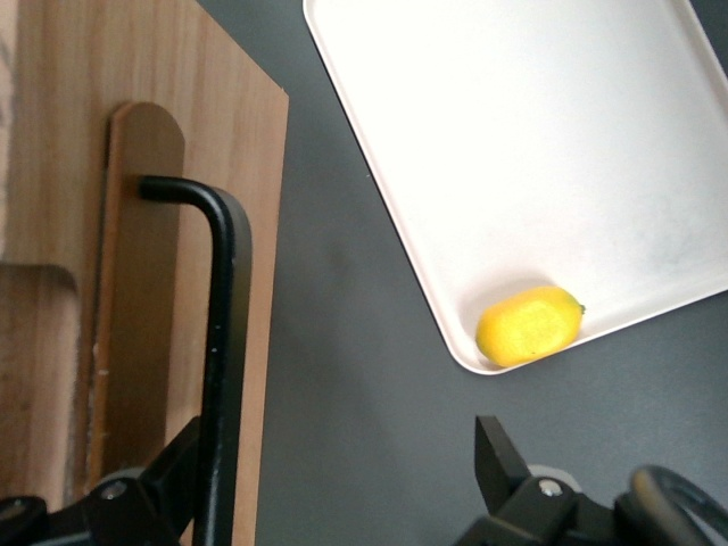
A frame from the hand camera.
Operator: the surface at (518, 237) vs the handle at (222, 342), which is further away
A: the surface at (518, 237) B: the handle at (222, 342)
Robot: A
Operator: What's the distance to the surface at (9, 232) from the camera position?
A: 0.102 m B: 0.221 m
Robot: A
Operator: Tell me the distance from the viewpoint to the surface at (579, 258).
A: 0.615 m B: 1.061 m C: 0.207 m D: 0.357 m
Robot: D
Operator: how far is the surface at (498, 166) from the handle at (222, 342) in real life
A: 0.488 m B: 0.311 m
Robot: B
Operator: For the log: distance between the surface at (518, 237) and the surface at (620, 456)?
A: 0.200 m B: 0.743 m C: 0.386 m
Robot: A
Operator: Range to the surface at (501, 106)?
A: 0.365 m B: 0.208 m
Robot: A
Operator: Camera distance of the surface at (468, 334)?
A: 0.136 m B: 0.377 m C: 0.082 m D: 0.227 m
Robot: B
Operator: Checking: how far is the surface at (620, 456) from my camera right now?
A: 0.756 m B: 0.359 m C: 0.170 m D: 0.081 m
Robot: B
